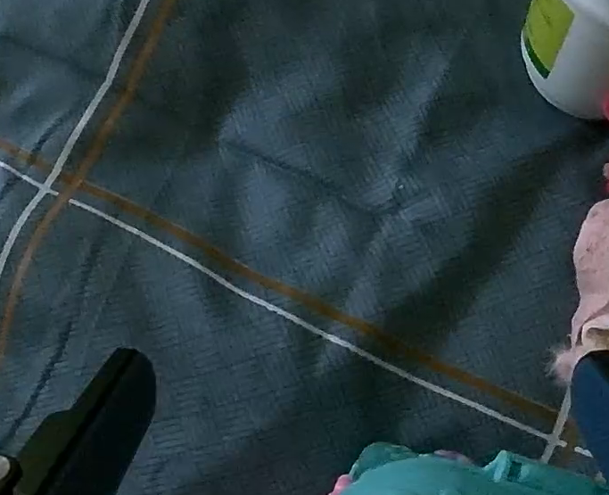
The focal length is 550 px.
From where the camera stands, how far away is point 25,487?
2.84 inches

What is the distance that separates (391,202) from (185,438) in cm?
10.1

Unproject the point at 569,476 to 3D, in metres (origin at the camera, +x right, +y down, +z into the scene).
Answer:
(0.050, 0.046, 0.092)

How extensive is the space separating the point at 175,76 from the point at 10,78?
0.241 feet

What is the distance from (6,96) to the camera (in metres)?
0.192

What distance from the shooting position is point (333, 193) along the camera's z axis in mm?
181

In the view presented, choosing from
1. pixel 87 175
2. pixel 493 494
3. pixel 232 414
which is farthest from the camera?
pixel 87 175

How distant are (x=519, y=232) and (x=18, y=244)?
0.175m

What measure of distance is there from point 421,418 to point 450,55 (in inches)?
5.06

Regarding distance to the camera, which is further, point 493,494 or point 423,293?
point 423,293

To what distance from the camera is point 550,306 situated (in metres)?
0.166

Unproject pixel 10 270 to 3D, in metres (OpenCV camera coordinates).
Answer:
(-0.106, 0.010, 0.177)

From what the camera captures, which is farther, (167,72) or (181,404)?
(167,72)

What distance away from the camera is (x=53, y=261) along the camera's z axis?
0.581 ft

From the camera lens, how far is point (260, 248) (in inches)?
6.97

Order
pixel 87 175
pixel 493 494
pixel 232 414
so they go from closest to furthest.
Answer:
pixel 493 494 < pixel 232 414 < pixel 87 175

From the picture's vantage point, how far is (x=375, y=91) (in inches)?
7.37

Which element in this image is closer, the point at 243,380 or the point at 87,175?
the point at 243,380

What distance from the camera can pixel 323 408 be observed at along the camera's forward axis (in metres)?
0.162

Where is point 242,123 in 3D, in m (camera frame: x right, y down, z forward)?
(-0.022, -0.043, 0.190)

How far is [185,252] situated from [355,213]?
0.057 meters

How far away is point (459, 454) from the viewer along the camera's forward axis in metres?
0.160

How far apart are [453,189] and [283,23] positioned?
88 millimetres
